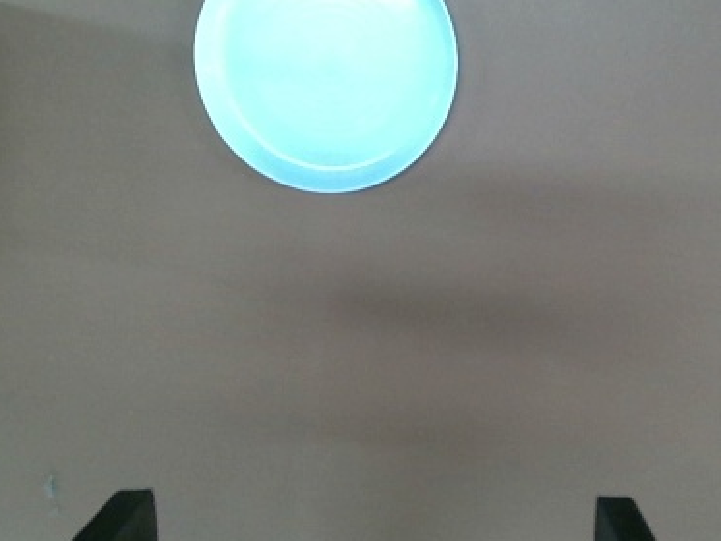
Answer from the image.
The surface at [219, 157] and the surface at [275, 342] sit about 15 centimetres from each other.
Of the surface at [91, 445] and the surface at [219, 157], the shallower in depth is the surface at [219, 157].
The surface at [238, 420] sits 64 centimetres from the camera.
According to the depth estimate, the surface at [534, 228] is 56 centimetres from the camera.
